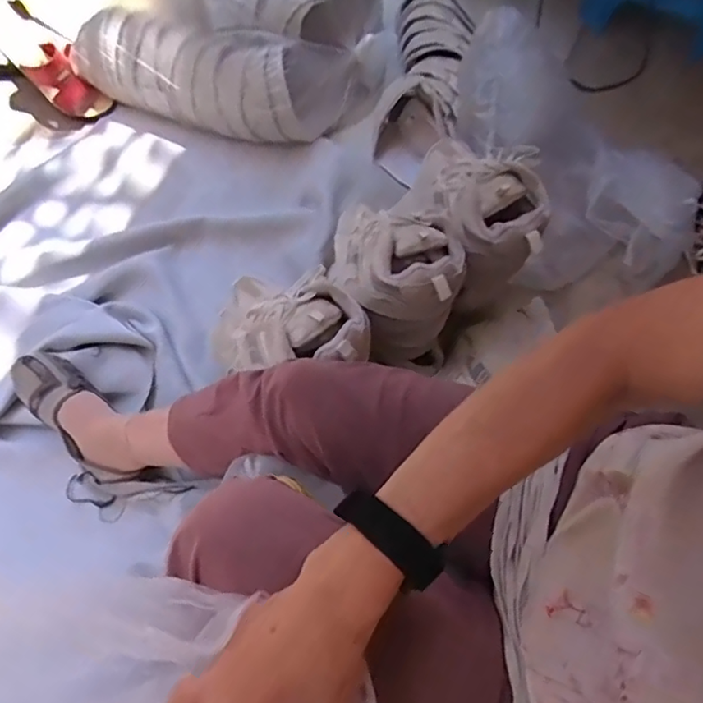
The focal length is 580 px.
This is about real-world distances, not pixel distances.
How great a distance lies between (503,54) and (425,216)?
1.131 ft

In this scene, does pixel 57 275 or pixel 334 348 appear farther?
pixel 57 275

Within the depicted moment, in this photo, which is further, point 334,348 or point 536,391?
point 334,348

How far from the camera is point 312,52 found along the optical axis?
1094mm

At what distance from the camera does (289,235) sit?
38.69 inches

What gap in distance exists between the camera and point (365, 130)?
1.15 m

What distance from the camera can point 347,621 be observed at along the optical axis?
0.929 feet

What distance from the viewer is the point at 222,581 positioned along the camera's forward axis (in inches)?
14.30

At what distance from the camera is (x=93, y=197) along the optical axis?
3.601 feet

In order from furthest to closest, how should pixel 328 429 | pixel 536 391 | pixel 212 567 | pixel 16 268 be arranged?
pixel 16 268, pixel 328 429, pixel 212 567, pixel 536 391

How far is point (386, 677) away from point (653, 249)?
86.9cm

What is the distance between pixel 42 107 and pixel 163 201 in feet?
1.10

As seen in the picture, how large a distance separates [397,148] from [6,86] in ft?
2.58

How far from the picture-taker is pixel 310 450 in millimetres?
548

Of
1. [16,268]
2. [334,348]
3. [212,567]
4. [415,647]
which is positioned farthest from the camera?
[16,268]

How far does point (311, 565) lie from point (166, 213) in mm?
924

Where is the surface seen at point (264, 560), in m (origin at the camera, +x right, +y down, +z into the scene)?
(-0.055, 0.132, 0.362)

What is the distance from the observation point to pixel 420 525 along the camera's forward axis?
29.9cm

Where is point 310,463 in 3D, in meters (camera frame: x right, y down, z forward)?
(-0.040, 0.111, 0.570)

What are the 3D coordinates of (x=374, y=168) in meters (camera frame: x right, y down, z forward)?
(0.044, -0.350, 1.144)

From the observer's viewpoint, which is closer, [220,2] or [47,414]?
[47,414]

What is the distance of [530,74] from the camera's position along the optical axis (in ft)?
3.09

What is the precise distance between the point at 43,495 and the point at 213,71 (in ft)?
2.47
